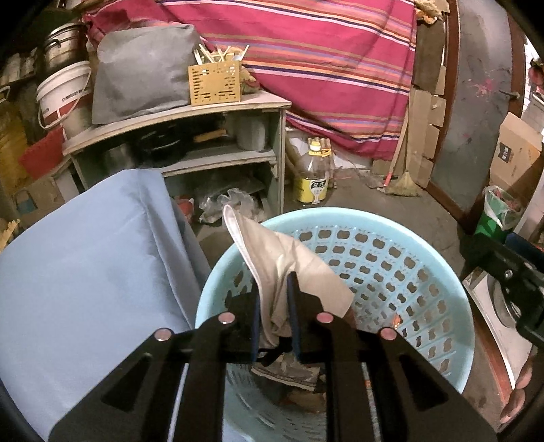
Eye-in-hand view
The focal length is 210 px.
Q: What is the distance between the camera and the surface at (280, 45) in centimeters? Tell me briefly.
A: The surface at (280, 45) is at a depth of 65.8cm.
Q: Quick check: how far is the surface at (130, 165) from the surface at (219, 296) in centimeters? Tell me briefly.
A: The surface at (219, 296) lies at a distance from the surface at (130, 165) of about 73.8cm.
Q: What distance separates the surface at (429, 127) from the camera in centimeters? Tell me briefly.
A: The distance from the camera to the surface at (429, 127) is 102.6cm.
